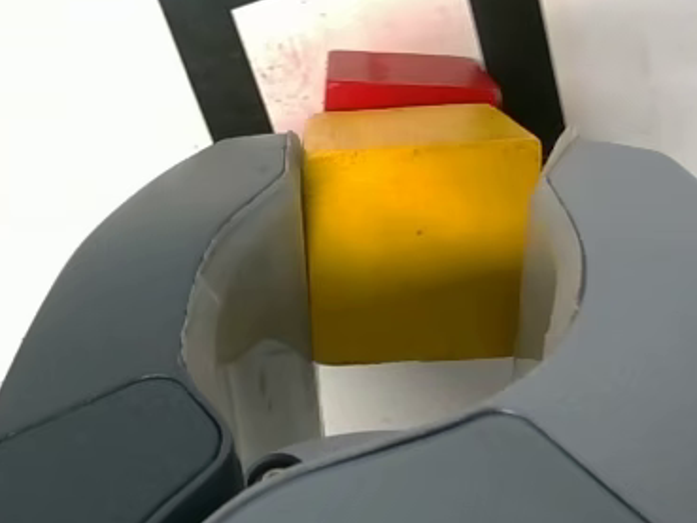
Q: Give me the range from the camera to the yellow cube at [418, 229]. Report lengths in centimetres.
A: Roughly 12.1 cm.
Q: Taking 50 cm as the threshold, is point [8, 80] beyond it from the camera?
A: No.
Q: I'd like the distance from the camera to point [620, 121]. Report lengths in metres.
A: Roughly 0.210 m.
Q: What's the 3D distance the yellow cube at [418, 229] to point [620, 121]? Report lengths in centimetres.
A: Roughly 11.6 cm.
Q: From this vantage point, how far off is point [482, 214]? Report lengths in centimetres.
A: Roughly 12.0 cm.
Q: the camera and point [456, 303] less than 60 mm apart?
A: No.
